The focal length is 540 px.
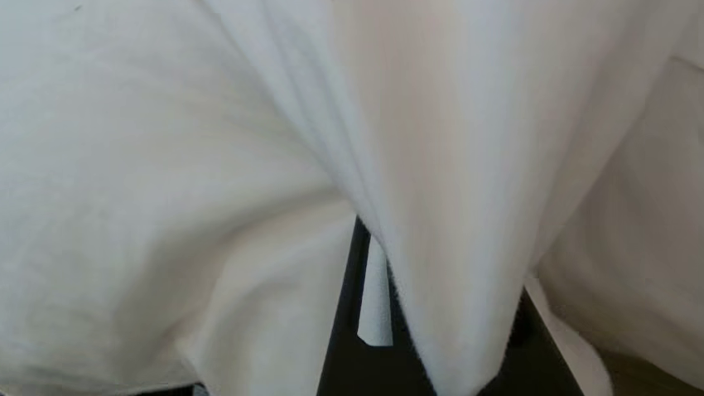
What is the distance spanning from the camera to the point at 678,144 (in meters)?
0.166

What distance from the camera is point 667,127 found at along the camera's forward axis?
0.547 ft

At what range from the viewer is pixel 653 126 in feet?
0.552

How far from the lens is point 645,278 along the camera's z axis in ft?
0.595

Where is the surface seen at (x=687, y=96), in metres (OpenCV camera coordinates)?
(0.106, -0.032, 0.164)

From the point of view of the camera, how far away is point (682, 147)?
0.165 m

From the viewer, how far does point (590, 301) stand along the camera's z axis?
20.0 cm

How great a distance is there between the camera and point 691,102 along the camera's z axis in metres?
0.164

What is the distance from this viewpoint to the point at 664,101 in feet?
0.547

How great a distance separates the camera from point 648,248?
177 millimetres
